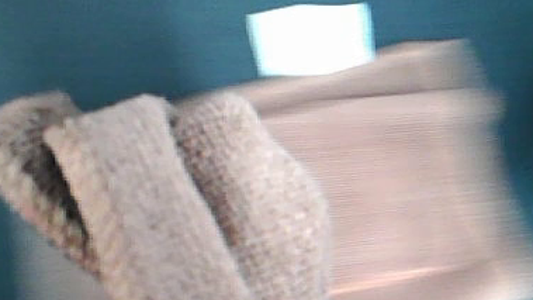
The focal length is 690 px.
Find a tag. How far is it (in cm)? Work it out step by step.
Position in the image: (310, 35)
Edges: (310, 4), (311, 74)
Size in the image = sqrt((311 - 310)^2 + (74 - 4)^2) = 70 px
Physical size: about 3.0 cm
Depth = focal length * physical size / size in the image = 690 * 3.0 / 70 = 29.6 cm
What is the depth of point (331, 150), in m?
0.29
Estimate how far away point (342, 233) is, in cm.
29.5
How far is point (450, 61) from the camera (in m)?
0.32
